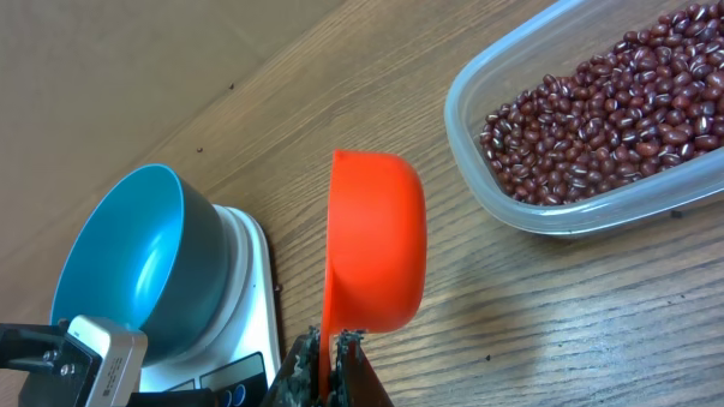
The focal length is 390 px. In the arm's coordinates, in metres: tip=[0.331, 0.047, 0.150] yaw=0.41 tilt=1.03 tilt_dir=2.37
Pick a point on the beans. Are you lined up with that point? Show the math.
Beans: pixel (605, 108)
Spot straight below the gripper: (490, 392)
Offset right in the image ≈ 0.089 m
Offset up in the image ≈ 0.126 m
Image right, in the arm's axes = (cos(yaw), sin(yaw)) = (cos(0.41), sin(0.41)) = (0.917, 0.399)
Image up, in the arm's axes = (-sin(yaw), cos(yaw)) = (-0.399, 0.917)
Move = offset right * image right + offset up * image up = 0.089 * (0.917, 0.399) + 0.126 * (-0.399, 0.917) = (0.031, 0.151) m
Target = tip + move = (0.331, 0.047) + (0.031, 0.151) = (0.362, 0.198) m
Length of the move = sqrt(0.031^2 + 0.151^2) = 0.154 m
Lined up (within 0.02 m)? 0.154 >= 0.02, so no
